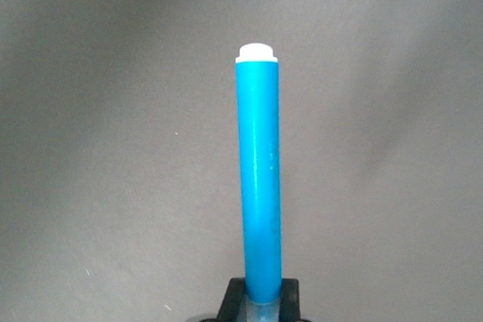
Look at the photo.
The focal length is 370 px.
How about the blue marker located at <257, 71>, does it exceed 3 centimeters across? True or false? False.
In the real world, how long is the blue marker located at <257, 71>? Roughly is fine. 10 centimeters.
Estimate the camera's range to the blue marker located at <257, 71>. Roughly is fine. 12 centimeters.
